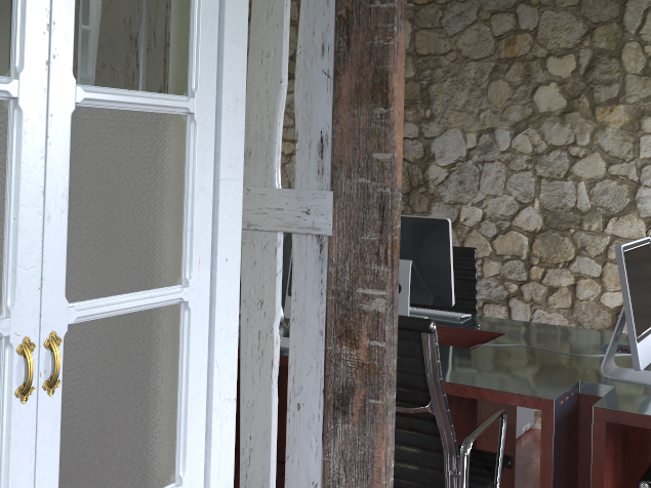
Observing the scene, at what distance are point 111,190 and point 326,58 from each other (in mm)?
797

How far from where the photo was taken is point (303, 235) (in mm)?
2493

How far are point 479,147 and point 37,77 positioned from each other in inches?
152

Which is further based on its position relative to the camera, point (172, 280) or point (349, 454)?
point (349, 454)

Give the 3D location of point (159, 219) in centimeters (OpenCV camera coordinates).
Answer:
(-37, -5, 202)

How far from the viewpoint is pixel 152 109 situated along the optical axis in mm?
1959

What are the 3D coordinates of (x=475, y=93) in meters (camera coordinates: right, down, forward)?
(0.87, -0.87, 5.22)

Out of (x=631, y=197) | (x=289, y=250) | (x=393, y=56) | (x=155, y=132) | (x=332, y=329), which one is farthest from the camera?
(x=631, y=197)

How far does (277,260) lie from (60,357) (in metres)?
0.86

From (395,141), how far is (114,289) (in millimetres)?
832

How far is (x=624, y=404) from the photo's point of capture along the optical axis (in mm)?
2924

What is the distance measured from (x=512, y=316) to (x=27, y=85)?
156 inches

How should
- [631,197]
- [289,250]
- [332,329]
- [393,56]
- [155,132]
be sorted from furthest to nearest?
[631,197], [289,250], [332,329], [393,56], [155,132]

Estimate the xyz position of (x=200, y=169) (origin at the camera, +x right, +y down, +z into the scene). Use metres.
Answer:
(-0.29, -0.17, 2.10)

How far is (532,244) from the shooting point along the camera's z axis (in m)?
5.12

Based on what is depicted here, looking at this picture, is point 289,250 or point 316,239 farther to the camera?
point 289,250

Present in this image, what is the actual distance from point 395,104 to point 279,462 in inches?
104

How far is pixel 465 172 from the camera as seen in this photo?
529 cm

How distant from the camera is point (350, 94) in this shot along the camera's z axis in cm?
238

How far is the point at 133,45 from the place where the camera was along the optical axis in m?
1.90

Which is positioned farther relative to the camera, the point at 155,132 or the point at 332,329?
the point at 332,329

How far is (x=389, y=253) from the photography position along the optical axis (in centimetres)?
236

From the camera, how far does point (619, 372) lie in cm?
332
